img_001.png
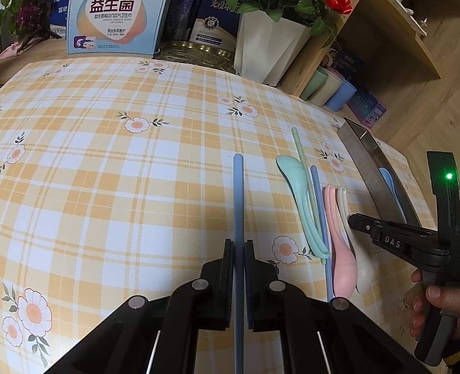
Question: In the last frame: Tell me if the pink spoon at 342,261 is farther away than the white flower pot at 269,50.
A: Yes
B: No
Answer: B

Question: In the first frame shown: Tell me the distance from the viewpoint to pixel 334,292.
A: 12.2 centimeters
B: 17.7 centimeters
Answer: B

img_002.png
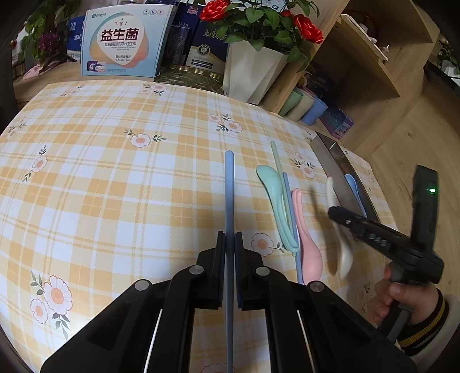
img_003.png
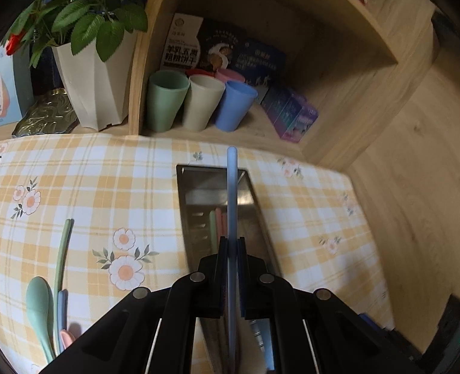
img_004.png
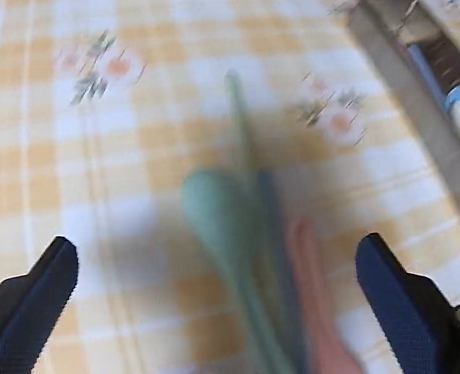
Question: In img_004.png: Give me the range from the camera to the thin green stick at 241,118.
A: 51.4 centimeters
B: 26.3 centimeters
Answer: B

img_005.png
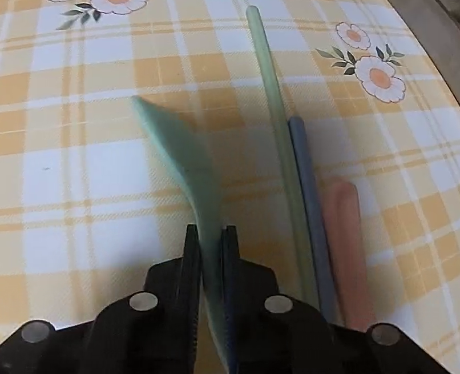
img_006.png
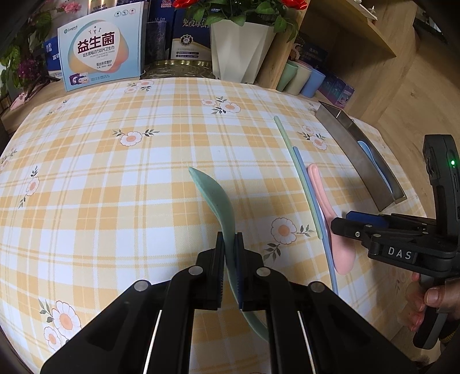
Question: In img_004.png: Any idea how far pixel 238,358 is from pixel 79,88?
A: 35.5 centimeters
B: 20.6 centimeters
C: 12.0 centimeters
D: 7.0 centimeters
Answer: B

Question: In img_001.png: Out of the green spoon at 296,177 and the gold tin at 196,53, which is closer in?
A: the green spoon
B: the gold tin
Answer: A

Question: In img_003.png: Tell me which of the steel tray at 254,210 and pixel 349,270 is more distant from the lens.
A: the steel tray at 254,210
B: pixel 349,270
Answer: B

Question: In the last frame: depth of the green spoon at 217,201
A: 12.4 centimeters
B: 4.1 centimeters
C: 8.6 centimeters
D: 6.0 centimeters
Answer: A

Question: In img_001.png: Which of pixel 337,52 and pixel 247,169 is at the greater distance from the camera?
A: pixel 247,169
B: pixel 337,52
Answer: B

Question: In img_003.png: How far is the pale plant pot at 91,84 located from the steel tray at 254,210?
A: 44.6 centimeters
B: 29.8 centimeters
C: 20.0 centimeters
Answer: B

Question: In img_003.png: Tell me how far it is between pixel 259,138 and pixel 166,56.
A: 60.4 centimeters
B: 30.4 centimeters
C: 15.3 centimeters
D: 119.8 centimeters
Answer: B

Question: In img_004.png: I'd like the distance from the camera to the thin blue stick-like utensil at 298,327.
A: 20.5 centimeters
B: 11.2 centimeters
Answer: A

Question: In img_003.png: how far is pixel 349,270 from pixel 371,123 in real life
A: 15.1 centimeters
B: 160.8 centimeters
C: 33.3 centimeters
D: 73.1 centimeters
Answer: C

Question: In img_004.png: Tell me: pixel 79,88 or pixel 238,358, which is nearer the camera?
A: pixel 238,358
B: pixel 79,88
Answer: A

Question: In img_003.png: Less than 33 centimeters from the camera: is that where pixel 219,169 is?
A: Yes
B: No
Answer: A

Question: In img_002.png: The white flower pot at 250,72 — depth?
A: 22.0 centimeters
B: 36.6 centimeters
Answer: B

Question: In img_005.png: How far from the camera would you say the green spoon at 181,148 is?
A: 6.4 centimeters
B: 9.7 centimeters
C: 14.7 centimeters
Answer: C

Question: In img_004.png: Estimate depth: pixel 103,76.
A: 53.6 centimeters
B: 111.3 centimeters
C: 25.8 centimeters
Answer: C

